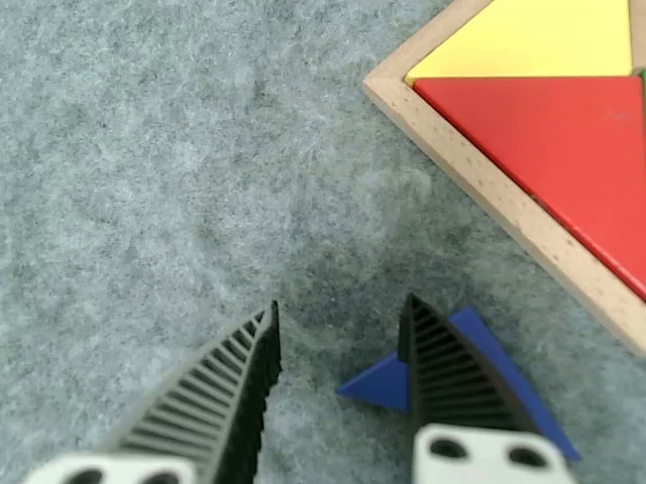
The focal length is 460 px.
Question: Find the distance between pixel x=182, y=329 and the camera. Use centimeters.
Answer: 15.5 cm

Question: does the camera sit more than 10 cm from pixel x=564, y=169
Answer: Yes

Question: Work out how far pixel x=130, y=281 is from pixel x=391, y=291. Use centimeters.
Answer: 8.9 cm

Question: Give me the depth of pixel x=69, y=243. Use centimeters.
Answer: 16.6 cm

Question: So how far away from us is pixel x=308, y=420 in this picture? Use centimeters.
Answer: 13.9 cm

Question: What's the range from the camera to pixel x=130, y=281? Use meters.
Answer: 0.159 m

